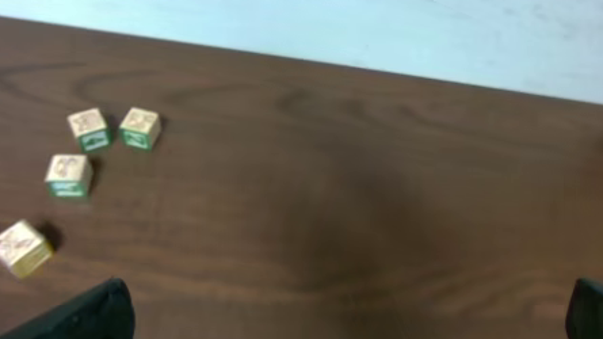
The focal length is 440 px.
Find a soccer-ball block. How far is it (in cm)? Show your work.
Pixel: (140, 125)
Opposite edges: (135, 147), (144, 110)
Apparent size = √((144 - 135)² + (147 - 110)²) = 38 px
True size ≈ 4.1 cm
Depth = focal length × true size / apparent size = 440 × 4.1 / 38 = 47.5 cm
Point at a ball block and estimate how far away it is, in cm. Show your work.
Pixel: (19, 247)
Opposite edges: (6, 231), (36, 267)
Apparent size = √((36 - 6)² + (267 - 231)²) = 47 px
True size ≈ 4.0 cm
Depth = focal length × true size / apparent size = 440 × 4.0 / 47 = 37.4 cm
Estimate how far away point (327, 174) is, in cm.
51.6
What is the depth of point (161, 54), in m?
0.575
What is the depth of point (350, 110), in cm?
58.6
